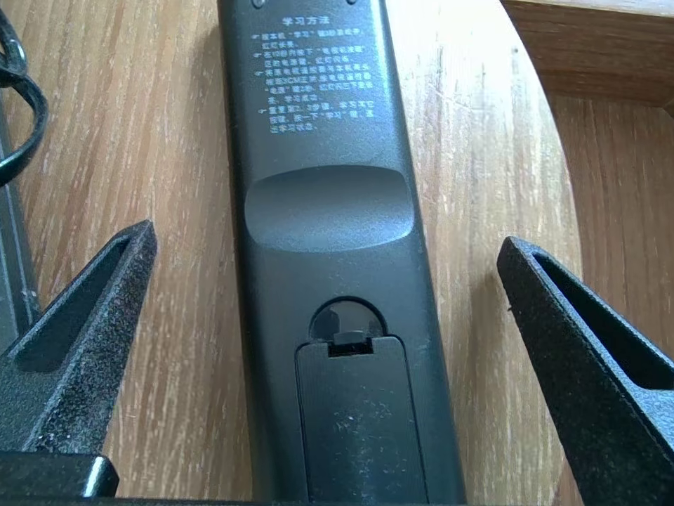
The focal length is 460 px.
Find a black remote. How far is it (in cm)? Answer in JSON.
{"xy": [350, 412], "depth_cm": 9.4}
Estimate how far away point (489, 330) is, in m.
0.121
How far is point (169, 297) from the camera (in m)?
0.125
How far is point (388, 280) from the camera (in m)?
0.102
